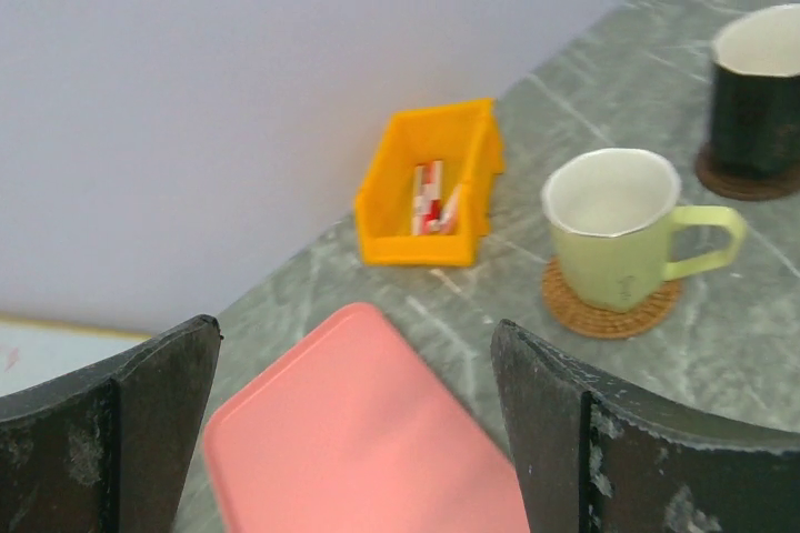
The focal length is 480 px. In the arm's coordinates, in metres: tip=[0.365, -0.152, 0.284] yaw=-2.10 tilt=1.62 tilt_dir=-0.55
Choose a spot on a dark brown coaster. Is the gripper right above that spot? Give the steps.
Dark brown coaster: at (758, 187)
Where the gripper would land: (520, 530)
Error right in the image ≈ 0.245 m
Error up in the image ≈ 0.233 m
Image right, in the arm's axes = (cos(yaw), sin(yaw)) = (cos(-2.10), sin(-2.10)) = (-0.505, -0.863)
Image up, in the arm's axes = (-sin(yaw), cos(yaw)) = (0.863, -0.505)
Move = error right * image right + error up * image up = 0.245 * (-0.505, -0.863) + 0.233 * (0.863, -0.505) = (0.077, -0.329) m
New position = tip + move = (0.365, -0.152) + (0.077, -0.329) = (0.442, -0.481) m
Length of the move = sqrt(0.077^2 + (-0.329)^2) = 0.338 m
Lined up (within 0.02 m)? 0.338 >= 0.02, so no
